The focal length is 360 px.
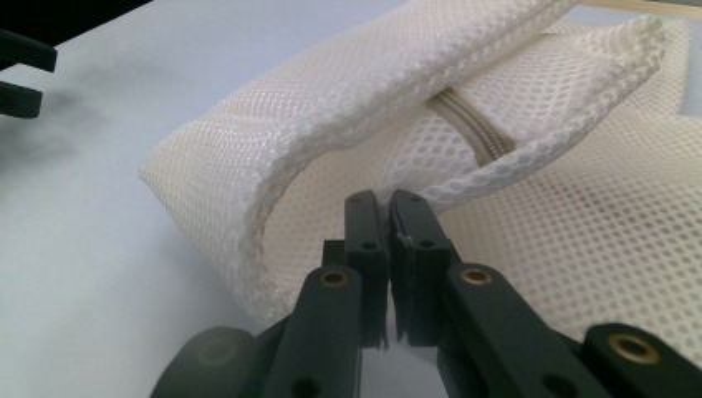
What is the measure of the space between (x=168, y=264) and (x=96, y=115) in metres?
0.21

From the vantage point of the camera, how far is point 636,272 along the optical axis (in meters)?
0.16

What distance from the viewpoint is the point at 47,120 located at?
0.34m

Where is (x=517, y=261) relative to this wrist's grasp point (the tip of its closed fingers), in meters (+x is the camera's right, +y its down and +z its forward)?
(0.072, 0.024, 0.061)

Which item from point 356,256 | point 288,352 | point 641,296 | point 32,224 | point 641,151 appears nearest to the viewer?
point 288,352

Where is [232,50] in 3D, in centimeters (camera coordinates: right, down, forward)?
(-11.9, -14.9, 36.2)

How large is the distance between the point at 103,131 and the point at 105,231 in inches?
4.79

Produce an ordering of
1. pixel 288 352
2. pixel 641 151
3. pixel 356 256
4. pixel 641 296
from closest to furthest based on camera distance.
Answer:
1. pixel 288 352
2. pixel 356 256
3. pixel 641 296
4. pixel 641 151

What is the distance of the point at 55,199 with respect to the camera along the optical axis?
0.27 meters

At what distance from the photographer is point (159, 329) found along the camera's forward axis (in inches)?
7.30

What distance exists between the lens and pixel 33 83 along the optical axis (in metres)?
0.39

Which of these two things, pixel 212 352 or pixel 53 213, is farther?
pixel 53 213

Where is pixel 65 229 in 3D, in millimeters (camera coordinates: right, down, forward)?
(-194, 21, 243)

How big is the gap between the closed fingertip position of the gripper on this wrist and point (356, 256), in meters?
0.04

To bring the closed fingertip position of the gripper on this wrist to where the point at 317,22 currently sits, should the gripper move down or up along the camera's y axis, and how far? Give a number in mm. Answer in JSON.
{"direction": "up", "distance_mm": 188}

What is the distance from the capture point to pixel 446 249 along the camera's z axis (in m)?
0.08

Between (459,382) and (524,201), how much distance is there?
14.7 centimetres

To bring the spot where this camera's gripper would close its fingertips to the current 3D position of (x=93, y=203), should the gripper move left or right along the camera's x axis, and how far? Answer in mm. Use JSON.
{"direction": "left", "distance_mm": 193}

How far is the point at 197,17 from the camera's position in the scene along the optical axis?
42.9 cm

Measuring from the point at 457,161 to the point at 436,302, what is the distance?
0.06 m

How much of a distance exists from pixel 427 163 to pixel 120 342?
0.18m

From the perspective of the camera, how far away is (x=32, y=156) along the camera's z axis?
1.000ft

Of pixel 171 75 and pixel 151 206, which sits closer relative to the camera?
pixel 151 206

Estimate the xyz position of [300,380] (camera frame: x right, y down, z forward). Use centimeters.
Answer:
(-0.7, 2.5, 4.9)

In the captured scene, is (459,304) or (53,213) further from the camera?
(53,213)

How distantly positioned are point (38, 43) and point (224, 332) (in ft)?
1.32

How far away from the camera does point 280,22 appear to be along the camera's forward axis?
1.260ft
